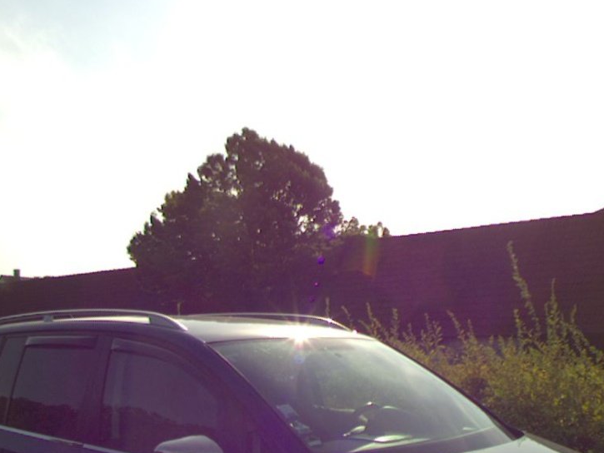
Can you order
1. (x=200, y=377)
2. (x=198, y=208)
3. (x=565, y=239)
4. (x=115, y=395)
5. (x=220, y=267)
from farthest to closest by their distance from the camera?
(x=198, y=208) → (x=220, y=267) → (x=565, y=239) → (x=115, y=395) → (x=200, y=377)

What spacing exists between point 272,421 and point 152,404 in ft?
3.44

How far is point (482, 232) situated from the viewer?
101 feet

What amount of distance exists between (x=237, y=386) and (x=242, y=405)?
0.13m

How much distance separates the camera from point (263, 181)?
34915 mm

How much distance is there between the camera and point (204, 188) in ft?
110

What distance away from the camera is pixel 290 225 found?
3201 centimetres

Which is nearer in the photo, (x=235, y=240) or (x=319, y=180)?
(x=235, y=240)

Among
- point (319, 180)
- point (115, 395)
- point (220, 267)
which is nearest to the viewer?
point (115, 395)

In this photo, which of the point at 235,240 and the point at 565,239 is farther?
the point at 235,240

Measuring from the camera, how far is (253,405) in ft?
15.8

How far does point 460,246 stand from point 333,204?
19.4ft

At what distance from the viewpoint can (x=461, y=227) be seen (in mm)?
31323

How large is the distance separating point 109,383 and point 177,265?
26488 mm

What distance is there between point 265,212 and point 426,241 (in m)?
6.26

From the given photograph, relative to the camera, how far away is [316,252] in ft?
117

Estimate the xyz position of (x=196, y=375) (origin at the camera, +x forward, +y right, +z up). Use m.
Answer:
(5.00, -0.65, -0.88)

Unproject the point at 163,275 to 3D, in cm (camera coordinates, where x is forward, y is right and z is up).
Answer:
(3198, -535, -184)

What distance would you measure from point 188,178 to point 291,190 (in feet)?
13.4

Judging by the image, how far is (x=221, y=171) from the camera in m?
32.5

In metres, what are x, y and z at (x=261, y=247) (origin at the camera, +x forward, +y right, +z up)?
(31.42, -1.56, -0.79)

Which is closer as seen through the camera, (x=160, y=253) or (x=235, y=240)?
(x=235, y=240)

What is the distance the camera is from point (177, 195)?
32.6 metres
